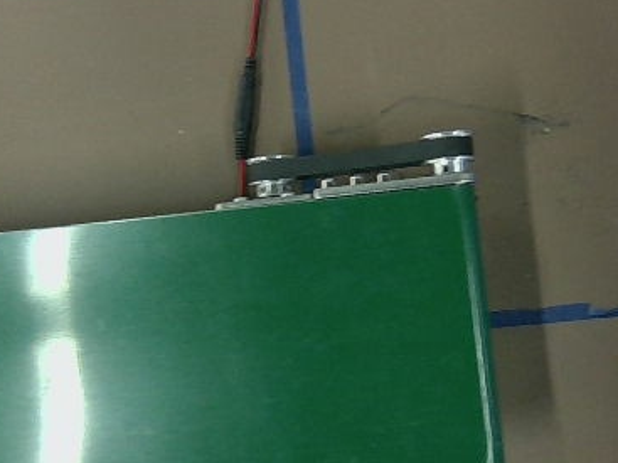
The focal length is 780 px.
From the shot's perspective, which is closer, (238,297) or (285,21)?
(238,297)

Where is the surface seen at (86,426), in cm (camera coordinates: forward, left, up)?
(40.4, 11.3, -10.0)

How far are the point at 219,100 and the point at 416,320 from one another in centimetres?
18.2

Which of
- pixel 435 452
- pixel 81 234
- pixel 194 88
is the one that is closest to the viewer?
pixel 435 452

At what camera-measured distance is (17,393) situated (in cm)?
41.0

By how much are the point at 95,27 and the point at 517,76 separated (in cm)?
25.2

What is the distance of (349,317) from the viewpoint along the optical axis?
38.8 cm

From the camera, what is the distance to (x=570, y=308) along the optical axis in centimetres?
43.9

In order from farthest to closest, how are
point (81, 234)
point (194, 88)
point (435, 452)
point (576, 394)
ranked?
1. point (194, 88)
2. point (576, 394)
3. point (81, 234)
4. point (435, 452)

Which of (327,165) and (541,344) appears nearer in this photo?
(327,165)

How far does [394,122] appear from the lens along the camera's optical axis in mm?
453

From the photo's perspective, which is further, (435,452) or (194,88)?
(194,88)

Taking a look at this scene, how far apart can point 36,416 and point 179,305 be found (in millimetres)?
94

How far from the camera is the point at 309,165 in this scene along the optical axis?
0.407m

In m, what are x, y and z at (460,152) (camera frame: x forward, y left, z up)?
(0.380, -0.075, 0.039)

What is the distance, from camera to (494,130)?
446 millimetres

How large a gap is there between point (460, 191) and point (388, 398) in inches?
4.29

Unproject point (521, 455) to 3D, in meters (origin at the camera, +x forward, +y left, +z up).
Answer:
(0.442, -0.123, -0.130)

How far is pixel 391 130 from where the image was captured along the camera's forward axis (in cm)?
45.3

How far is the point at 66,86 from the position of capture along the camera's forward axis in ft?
1.571

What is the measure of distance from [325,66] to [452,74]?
0.074 metres

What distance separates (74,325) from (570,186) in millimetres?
282

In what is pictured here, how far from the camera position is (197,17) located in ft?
1.540
